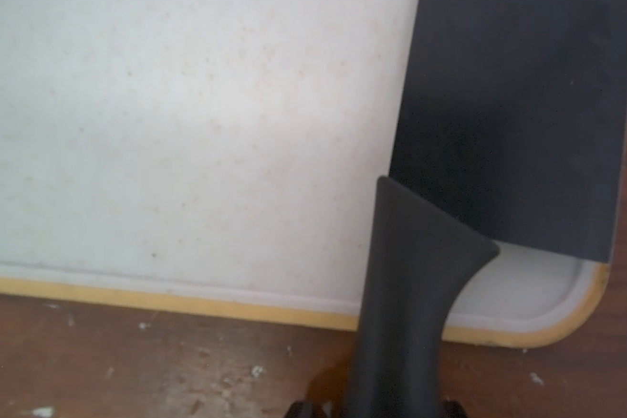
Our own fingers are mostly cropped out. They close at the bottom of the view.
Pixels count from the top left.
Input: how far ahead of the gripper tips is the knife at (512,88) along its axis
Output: Approx. 0.044 m.
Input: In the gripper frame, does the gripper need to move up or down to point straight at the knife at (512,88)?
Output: For pointing at the knife at (512,88), the required vertical shift in the gripper's own frame is up.
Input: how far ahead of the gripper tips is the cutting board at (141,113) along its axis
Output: Approx. 0.045 m.
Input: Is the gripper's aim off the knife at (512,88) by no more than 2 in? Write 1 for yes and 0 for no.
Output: 0
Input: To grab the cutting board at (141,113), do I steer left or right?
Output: For the cutting board at (141,113), it's left.
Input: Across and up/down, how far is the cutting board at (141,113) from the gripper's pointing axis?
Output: Go 0.072 m to the left and 0.072 m up.
